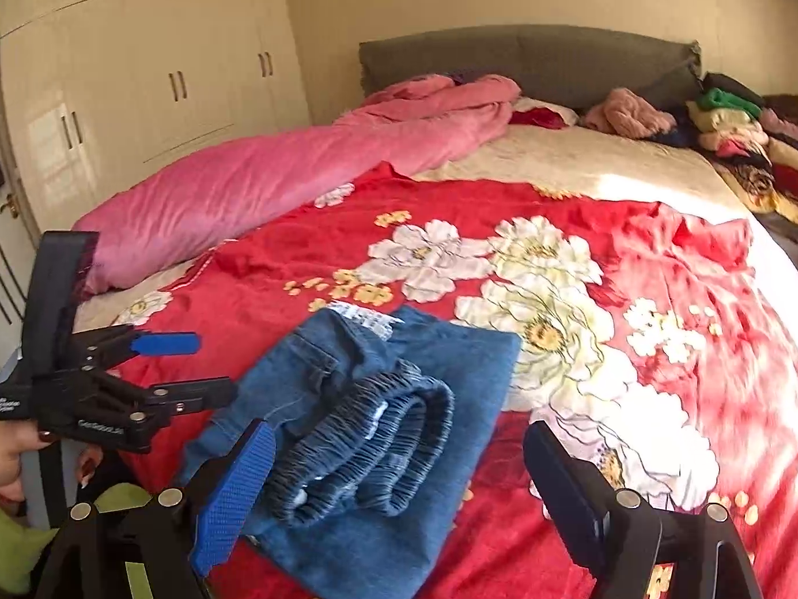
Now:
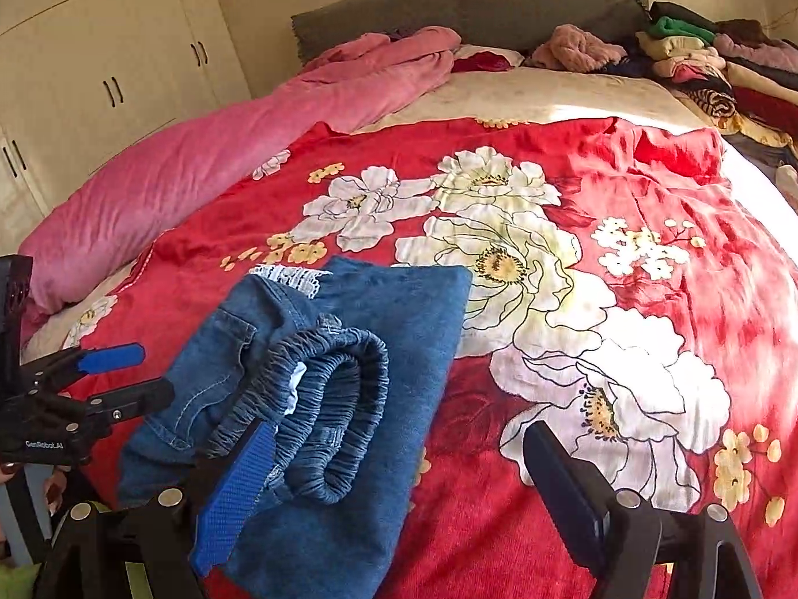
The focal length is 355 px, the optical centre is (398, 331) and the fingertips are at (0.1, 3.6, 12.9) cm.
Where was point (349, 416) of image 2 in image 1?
[413, 447]
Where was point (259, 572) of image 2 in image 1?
[317, 568]
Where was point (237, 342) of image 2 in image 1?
[315, 369]
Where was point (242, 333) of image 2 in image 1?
[322, 362]
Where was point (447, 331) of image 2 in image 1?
[498, 387]
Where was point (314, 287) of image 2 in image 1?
[388, 332]
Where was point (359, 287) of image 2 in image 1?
[427, 339]
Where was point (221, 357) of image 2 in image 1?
[295, 379]
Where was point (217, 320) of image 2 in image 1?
[293, 344]
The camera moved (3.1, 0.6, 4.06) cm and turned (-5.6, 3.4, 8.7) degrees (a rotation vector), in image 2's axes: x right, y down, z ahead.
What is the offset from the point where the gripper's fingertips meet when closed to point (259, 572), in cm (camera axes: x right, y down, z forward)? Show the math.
Match in image 1: (317, 568)
Lens distortion: too large to triangulate
Depth by eye ~ 13.6 cm
Right of the camera ~ -6.9 cm
Down from the camera ~ 11.9 cm
From the fingertips = (right, down, depth) - fingertips = (-6.9, 11.9, 13.6) - (0.1, 3.6, 12.9) = (-7.0, 8.3, 0.7) cm
Between the fingers? no
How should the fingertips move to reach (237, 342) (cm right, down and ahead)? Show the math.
Match in image 1: (315, 369)
Lens distortion: too large to triangulate
Depth by eye ~ 21.3 cm
Right of the camera ~ -10.5 cm
Down from the camera ~ 0.7 cm
From the fingertips = (right, down, depth) - fingertips = (-10.5, 0.7, 21.3) - (0.1, 3.6, 12.9) = (-10.6, -2.9, 8.4) cm
Between the fingers? no
